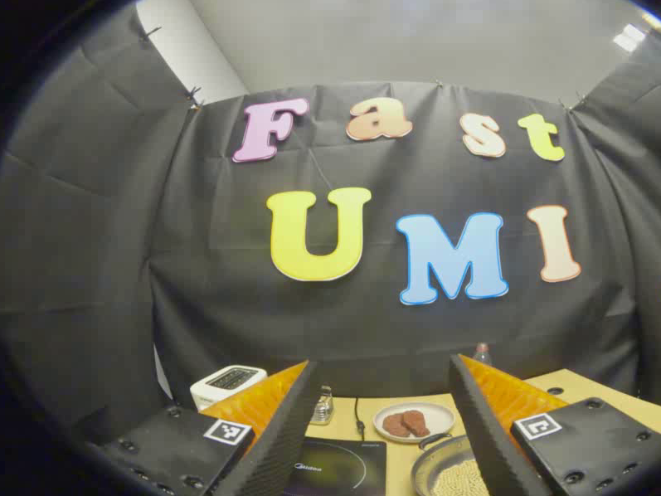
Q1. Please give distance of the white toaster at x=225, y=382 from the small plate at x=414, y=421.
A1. 48.2cm.

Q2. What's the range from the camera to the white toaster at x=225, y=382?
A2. 54.1cm.

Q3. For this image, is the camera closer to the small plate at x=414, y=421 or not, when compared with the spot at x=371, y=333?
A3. Yes.

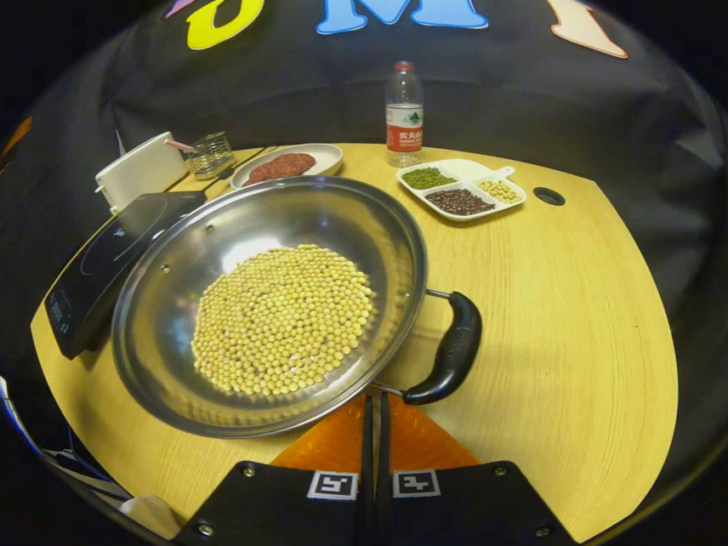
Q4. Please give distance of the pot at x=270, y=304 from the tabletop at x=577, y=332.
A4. 28.0cm.

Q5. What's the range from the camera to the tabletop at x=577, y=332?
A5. 18.5cm.

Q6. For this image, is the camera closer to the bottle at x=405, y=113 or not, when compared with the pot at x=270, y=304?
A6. No.

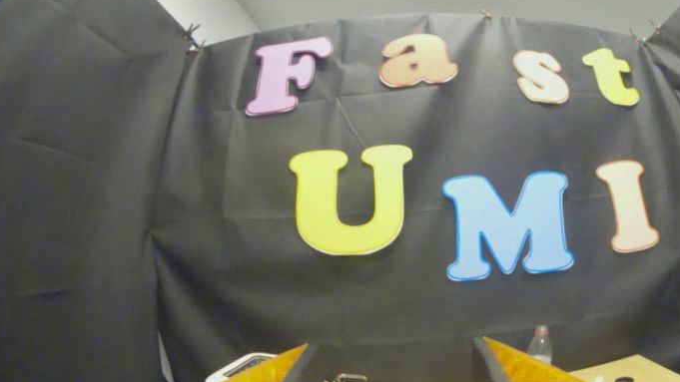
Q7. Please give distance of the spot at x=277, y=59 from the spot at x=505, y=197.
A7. 95.2cm.

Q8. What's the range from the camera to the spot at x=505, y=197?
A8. 78.9cm.

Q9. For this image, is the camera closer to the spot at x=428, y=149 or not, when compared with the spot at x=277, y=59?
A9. Yes.

